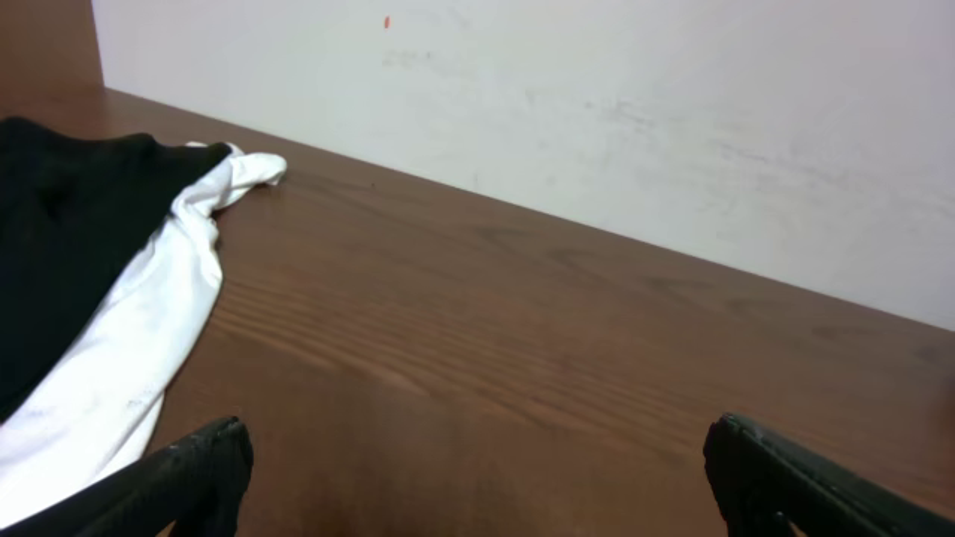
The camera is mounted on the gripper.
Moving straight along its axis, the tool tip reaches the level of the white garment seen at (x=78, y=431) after 4 inches.
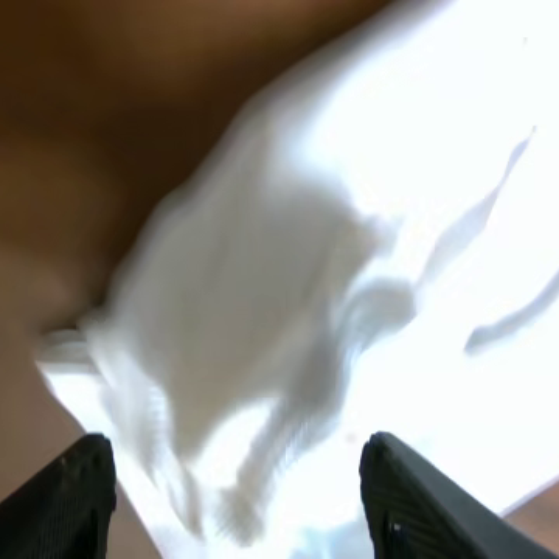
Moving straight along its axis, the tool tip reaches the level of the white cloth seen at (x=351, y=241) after 4 inches.
